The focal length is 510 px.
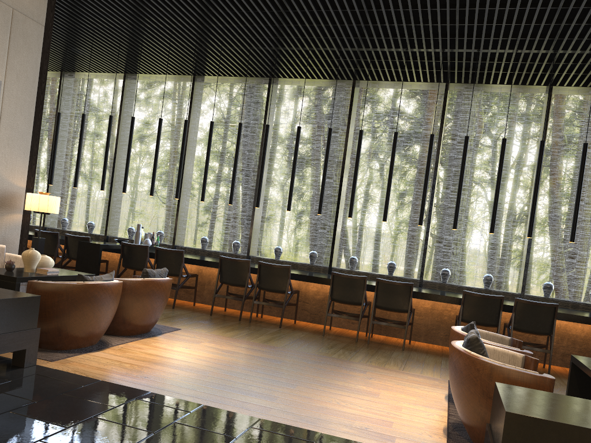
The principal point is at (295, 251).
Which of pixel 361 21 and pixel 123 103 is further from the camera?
pixel 123 103

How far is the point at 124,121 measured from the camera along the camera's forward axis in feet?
32.4

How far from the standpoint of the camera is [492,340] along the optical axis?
447 centimetres

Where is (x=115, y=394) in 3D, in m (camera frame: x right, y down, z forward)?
(-1.18, 0.93, 3.34)

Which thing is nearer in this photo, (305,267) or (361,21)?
(361,21)

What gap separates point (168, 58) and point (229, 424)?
735 centimetres

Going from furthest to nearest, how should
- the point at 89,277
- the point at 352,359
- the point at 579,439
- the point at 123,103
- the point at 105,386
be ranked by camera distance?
the point at 123,103, the point at 352,359, the point at 89,277, the point at 105,386, the point at 579,439

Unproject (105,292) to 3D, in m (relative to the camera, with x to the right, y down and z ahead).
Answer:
(-1.60, 0.35, 4.30)

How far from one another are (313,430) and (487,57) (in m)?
5.81

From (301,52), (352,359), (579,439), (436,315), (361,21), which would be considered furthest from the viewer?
(301,52)

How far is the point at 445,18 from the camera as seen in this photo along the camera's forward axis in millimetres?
6415

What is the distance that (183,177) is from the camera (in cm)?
945

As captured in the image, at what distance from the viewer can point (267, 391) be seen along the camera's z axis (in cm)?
383

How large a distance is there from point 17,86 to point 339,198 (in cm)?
486

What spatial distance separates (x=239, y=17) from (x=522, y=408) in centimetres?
608

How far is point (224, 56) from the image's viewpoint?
8.22 metres

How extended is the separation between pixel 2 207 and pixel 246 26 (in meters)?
3.89

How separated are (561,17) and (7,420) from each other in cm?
680

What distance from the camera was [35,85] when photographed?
20.6 feet

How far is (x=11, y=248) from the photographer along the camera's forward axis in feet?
20.5

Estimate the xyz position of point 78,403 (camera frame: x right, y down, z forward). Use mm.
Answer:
(-1315, 919, 3093)

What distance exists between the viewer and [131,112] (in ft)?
33.2

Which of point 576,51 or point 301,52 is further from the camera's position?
point 301,52
